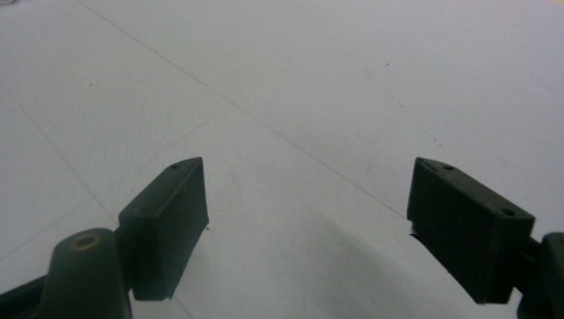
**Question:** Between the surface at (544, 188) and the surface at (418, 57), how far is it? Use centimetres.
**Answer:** Close to 12.0cm.

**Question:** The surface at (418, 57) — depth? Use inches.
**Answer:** Roughly 8.6in from the viewpoint.

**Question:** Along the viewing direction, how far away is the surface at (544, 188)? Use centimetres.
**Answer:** The surface at (544, 188) sits about 15.2cm away.

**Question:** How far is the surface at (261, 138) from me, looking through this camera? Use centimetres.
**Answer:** I'd say 16.9cm.

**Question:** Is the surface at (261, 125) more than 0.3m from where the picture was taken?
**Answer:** nope

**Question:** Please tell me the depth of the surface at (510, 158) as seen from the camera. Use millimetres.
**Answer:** The camera is 164mm from the surface at (510, 158).

